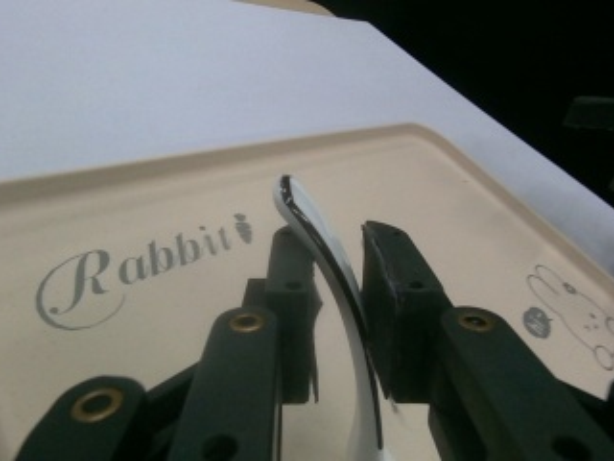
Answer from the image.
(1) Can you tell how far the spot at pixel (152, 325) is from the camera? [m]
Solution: 0.155 m
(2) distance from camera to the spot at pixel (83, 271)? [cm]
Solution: 15.8 cm
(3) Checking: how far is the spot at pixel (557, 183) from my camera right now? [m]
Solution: 0.477 m
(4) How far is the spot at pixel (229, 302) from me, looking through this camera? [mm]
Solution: 177 mm
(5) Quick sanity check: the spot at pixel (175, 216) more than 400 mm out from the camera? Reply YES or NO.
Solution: NO
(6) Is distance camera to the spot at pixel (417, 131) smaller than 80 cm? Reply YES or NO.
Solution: YES
